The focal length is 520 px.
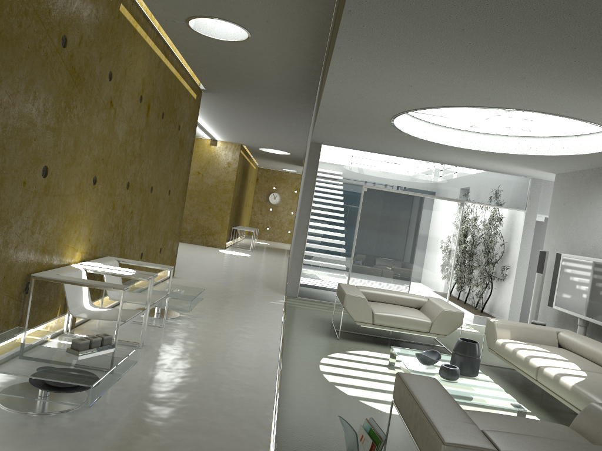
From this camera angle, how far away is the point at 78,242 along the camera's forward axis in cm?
482

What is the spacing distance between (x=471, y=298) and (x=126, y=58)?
27.8 ft

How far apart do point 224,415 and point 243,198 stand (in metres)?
16.1

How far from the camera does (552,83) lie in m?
3.92

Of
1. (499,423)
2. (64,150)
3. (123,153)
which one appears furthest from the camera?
(123,153)

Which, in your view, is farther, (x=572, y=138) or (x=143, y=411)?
(x=572, y=138)

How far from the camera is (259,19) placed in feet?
17.1

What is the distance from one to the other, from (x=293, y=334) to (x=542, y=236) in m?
5.47

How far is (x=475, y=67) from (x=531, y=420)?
2.44 meters

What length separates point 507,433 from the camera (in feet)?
7.91

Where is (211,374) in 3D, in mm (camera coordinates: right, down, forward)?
(-743, 1243, 4347)

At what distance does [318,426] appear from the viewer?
361 centimetres

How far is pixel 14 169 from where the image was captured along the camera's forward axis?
3541 millimetres

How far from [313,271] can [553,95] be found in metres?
5.51

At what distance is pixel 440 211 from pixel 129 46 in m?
5.80

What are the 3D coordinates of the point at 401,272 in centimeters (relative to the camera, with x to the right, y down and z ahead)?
(175, 81, 905)

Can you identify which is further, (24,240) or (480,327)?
(480,327)

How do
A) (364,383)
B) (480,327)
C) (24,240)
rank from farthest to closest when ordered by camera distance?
(480,327), (364,383), (24,240)

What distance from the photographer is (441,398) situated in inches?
110

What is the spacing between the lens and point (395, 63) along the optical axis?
4028mm

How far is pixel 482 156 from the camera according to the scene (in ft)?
25.2

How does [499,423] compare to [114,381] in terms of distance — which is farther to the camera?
[114,381]

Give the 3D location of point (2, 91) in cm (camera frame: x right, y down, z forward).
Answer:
(-187, -84, 326)
